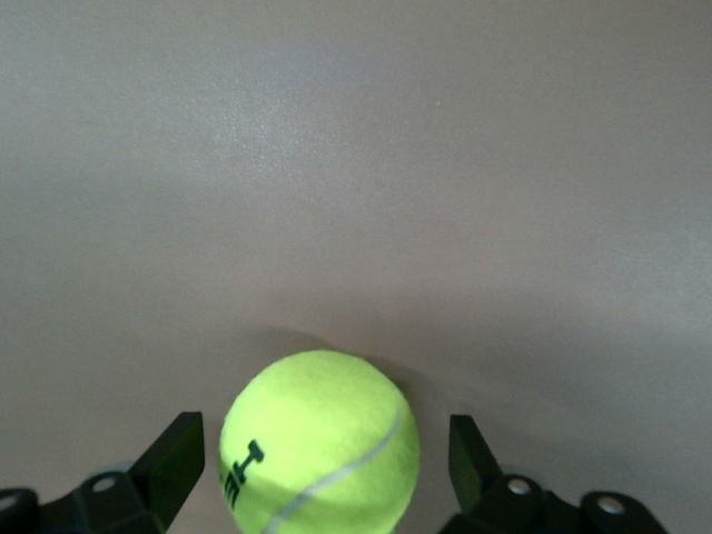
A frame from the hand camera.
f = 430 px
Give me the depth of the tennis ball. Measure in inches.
4.7 inches.

